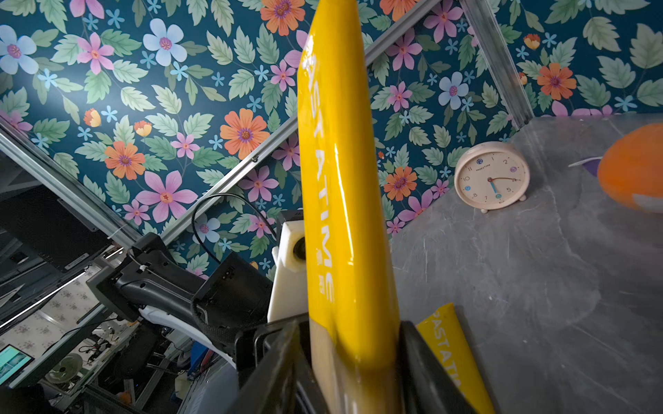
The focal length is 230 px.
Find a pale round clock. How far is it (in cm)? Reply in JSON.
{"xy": [491, 178], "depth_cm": 45.0}
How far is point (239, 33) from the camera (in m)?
0.535
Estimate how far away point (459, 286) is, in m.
0.403
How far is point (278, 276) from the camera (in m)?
0.175
